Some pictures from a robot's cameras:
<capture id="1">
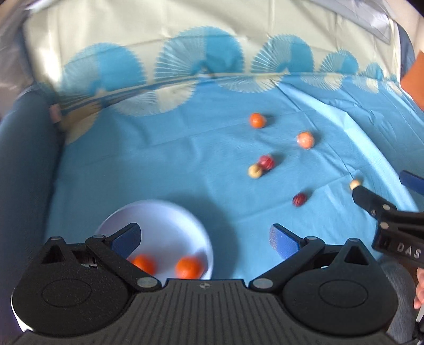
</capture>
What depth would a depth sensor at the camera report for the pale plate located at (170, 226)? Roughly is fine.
0.31 metres
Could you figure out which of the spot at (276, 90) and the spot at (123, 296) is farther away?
the spot at (276, 90)
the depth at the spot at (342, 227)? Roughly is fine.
0.30 metres
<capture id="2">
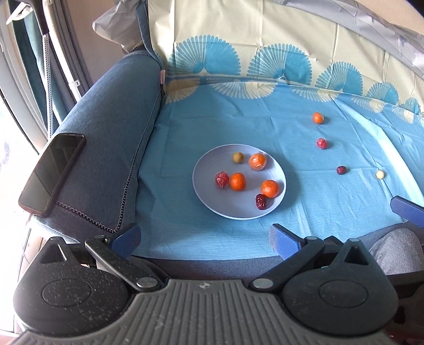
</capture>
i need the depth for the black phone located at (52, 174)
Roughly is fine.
0.24 metres
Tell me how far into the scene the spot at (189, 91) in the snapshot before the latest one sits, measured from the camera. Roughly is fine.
0.52 metres
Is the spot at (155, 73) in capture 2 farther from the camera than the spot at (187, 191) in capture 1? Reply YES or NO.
YES
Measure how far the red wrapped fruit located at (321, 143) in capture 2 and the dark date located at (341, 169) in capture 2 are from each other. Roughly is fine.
0.09 metres
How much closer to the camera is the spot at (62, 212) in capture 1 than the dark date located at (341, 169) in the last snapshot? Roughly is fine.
0.09 metres
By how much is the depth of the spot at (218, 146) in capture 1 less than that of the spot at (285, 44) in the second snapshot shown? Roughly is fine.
0.15 metres
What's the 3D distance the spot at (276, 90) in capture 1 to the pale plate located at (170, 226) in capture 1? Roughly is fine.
0.48 metres
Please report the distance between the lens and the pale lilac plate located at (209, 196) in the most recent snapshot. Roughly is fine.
0.39 metres
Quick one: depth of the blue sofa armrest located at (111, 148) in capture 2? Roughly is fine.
0.35 metres
